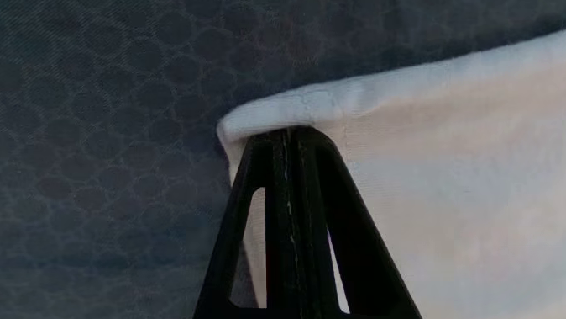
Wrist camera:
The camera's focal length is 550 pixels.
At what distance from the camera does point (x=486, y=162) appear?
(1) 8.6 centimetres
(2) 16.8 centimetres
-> (2)
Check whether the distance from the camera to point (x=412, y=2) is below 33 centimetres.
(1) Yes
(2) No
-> (1)
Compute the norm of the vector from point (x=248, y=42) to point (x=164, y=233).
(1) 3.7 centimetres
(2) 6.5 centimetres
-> (2)
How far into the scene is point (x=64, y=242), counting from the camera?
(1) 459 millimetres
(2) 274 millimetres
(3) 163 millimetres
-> (3)
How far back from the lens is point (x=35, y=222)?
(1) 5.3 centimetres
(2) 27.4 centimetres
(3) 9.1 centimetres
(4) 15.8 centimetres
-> (4)
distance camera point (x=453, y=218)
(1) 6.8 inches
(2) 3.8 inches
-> (1)
